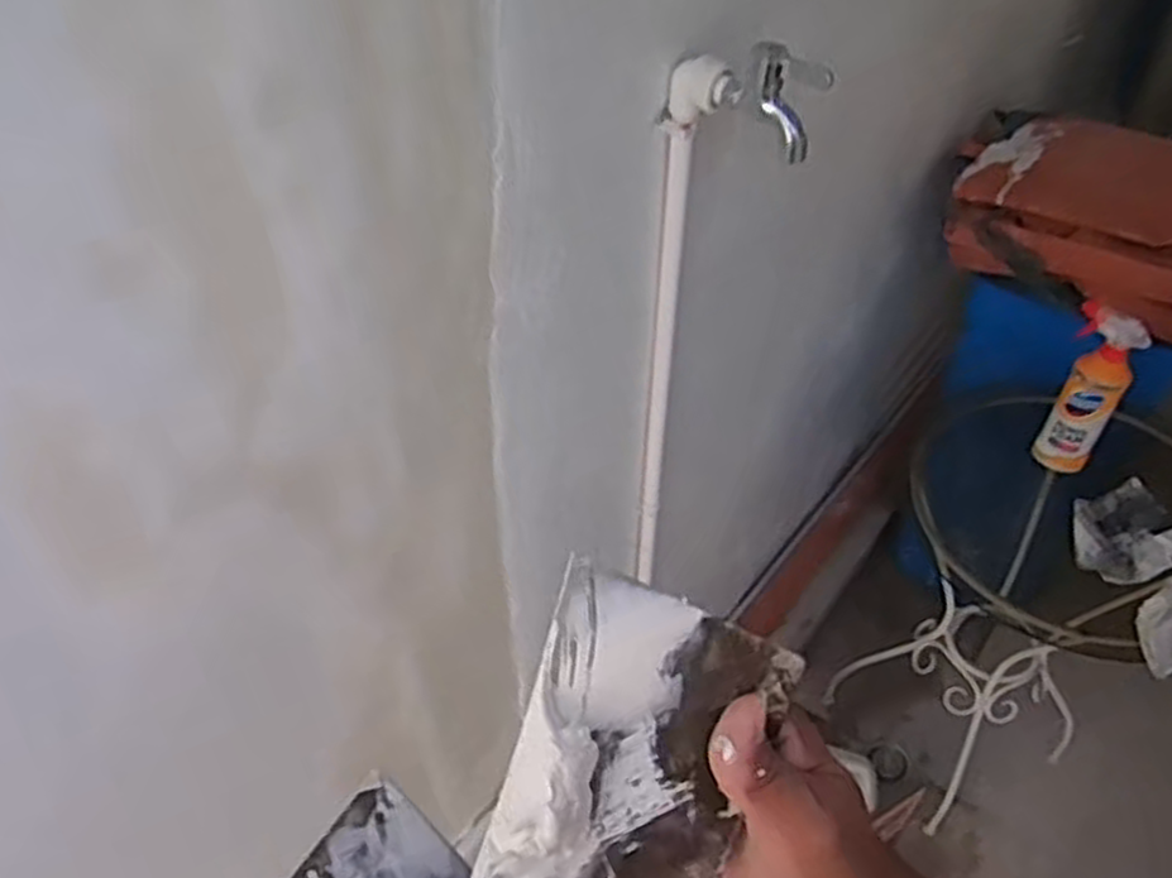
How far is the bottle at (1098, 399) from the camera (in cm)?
125.4
